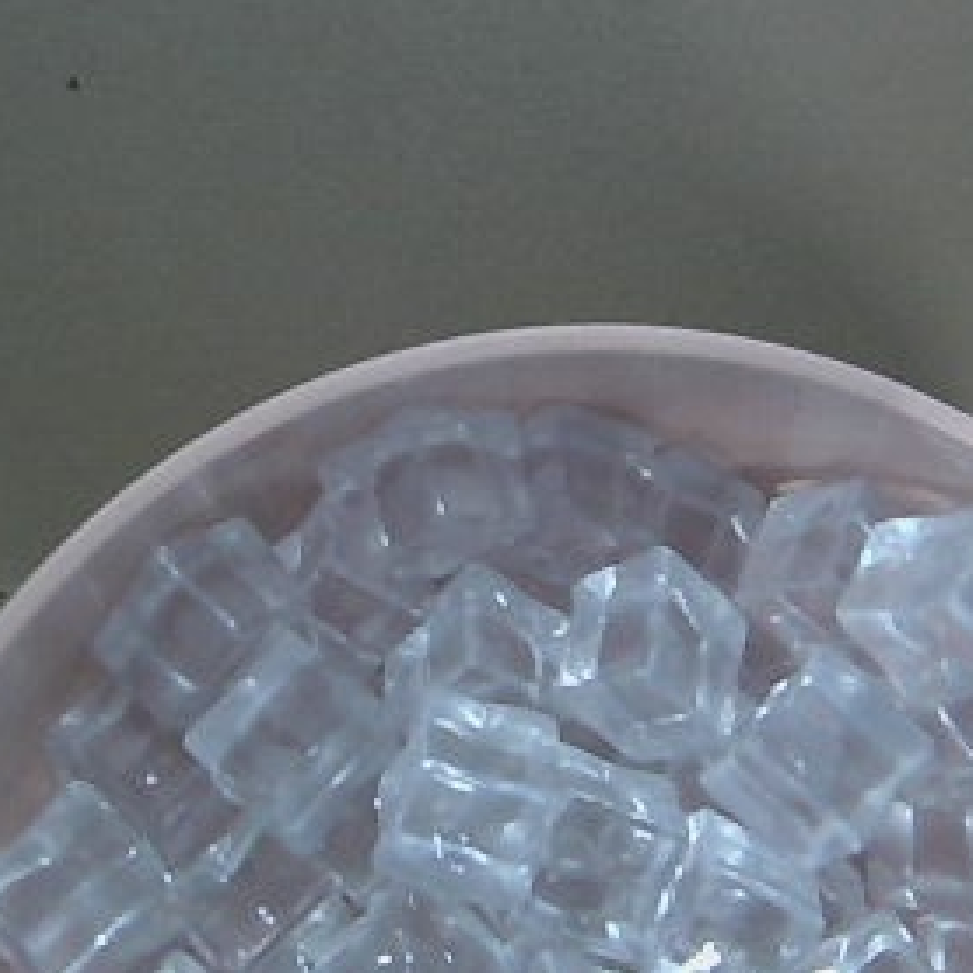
Q1. Assuming the camera doesn't move, which way should the ice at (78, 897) be pushed sideways so it sits in the horizontal centre of the image? Answer in JSON.
A1. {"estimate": "right"}

Q2. The gripper's maximum opening is 6 centimeters. Is the ice too wide to go between the fingers? Answer in JSON.
A2. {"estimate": false}

